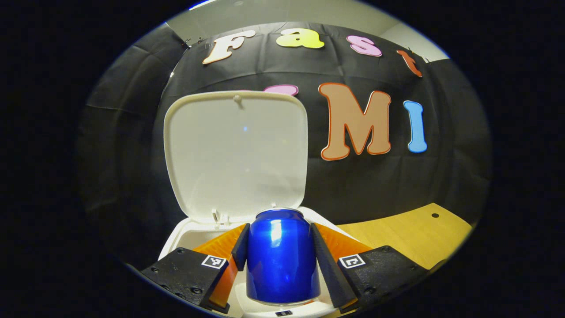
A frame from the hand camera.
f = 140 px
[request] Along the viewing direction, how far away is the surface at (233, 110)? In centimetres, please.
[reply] 15.0
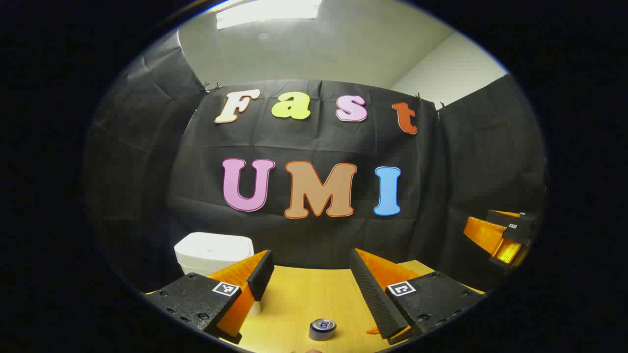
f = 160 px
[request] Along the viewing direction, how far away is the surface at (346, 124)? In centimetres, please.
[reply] 76.6
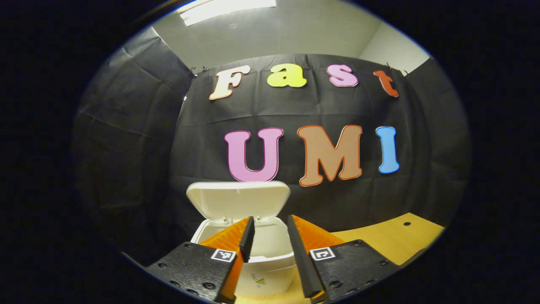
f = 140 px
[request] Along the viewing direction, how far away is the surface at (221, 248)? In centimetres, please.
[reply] 7.2
